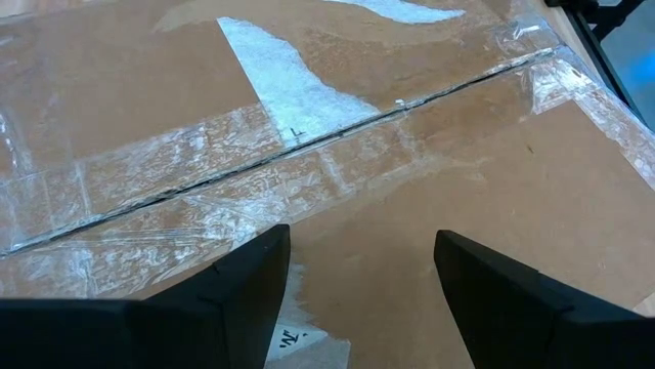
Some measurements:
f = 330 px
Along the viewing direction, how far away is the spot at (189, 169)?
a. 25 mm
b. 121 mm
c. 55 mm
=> b
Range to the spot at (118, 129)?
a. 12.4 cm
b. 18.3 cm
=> a
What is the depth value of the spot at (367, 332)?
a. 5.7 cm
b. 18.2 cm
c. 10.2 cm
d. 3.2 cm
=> c
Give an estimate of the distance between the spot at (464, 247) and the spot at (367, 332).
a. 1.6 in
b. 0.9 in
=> a
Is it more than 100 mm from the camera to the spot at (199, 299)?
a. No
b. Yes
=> a
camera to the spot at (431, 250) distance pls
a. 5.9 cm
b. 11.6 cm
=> b
